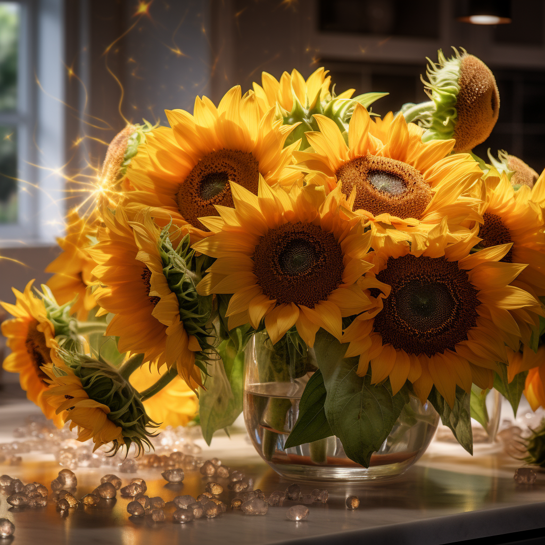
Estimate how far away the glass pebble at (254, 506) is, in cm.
119.6
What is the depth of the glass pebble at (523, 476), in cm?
129.9
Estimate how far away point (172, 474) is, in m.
1.30
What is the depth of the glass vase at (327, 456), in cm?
128.9
